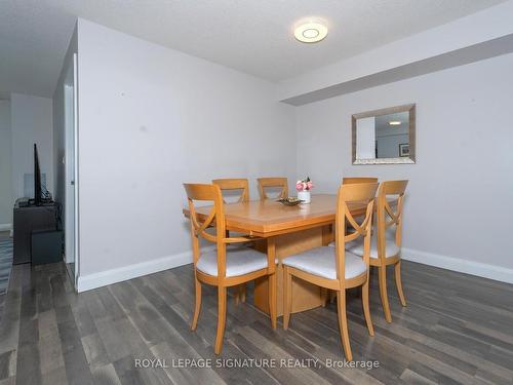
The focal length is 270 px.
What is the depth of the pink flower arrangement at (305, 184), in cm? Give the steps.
Edge pixels: (295, 184), (313, 185)
True size ≈ 14.9 cm
Apparent size = √((313 - 295)² + (185 - 184)²) = 18 px
Depth = focal length · true size / apparent size = 270 · 14.9 / 18 = 223.5 cm
